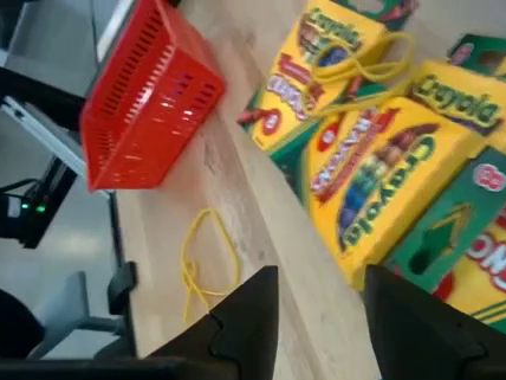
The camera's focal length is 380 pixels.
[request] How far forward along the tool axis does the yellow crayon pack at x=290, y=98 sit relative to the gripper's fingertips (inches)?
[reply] 5.9
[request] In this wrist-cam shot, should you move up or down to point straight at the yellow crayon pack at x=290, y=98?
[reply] up
